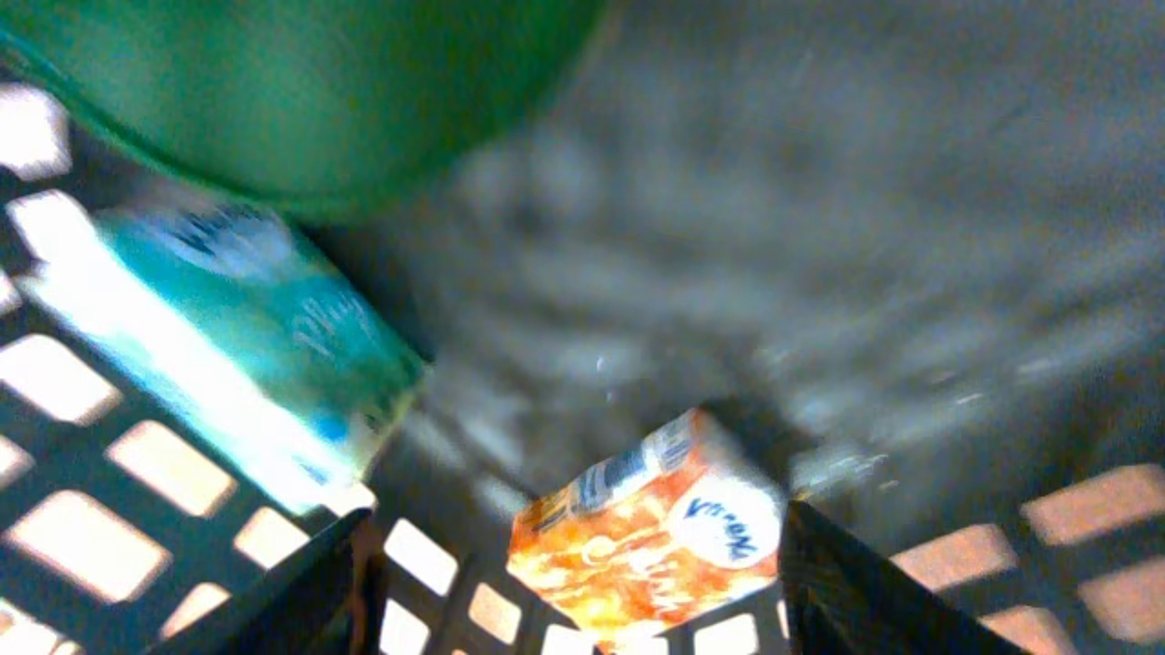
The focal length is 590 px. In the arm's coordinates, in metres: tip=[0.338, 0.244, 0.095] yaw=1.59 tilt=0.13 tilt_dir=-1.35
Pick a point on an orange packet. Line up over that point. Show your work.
Orange packet: pixel (645, 546)
Going straight down, the gripper lands at: (618, 327)
Error right in the image ≈ 0.011 m
Error up in the image ≈ -0.052 m
Image right, in the arm's axes = (cos(yaw), sin(yaw)) = (cos(1.59), sin(1.59)) = (-0.019, 1.000)
Image up, in the arm's axes = (-sin(yaw), cos(yaw)) = (-1.000, -0.019)
Move = error right · image right + error up · image up = 0.011 · (-0.019, 1.000) + (-0.052) · (-1.000, -0.019) = (0.052, 0.012) m
New position = tip + move = (0.338, 0.244) + (0.052, 0.012) = (0.390, 0.256) m
Length of the move = √(0.052² + 0.012²) = 0.053 m
Lined up before the move (within 0.02 m)? 0.053 ≥ 0.02, so no
